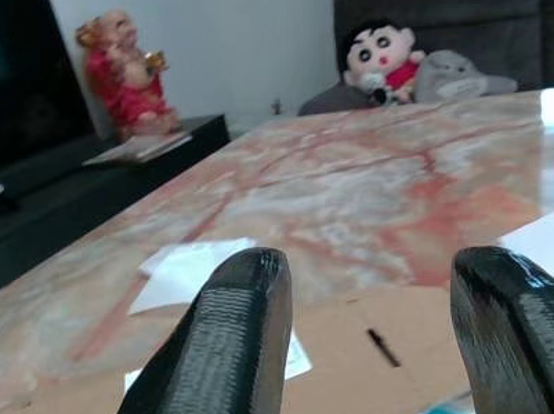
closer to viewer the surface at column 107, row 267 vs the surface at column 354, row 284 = the surface at column 354, row 284
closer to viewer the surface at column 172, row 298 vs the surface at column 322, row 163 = the surface at column 172, row 298
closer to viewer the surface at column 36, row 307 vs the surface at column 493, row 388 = the surface at column 493, row 388
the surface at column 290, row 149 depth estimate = 80.5 cm
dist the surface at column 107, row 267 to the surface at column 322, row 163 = 29.5 cm
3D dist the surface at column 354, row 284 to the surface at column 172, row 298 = 14.1 cm
